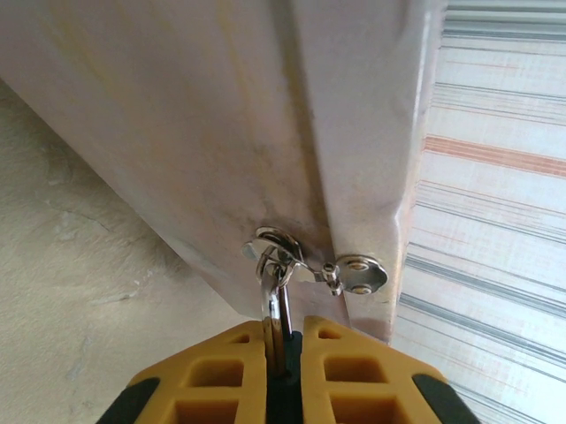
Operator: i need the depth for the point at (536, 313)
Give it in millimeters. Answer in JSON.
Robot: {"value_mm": 563}
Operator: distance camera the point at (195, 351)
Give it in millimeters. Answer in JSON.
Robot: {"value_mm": 74}
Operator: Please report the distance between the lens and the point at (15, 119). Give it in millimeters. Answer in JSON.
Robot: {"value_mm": 99}
